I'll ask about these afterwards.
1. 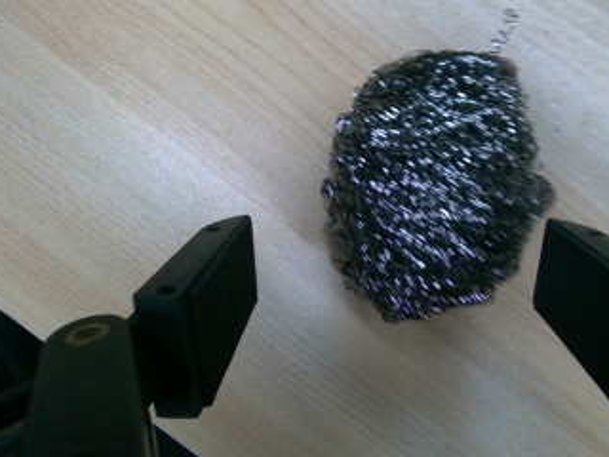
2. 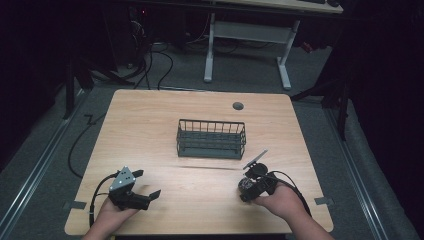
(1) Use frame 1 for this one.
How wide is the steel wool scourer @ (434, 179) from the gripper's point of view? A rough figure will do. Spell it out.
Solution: Five centimetres
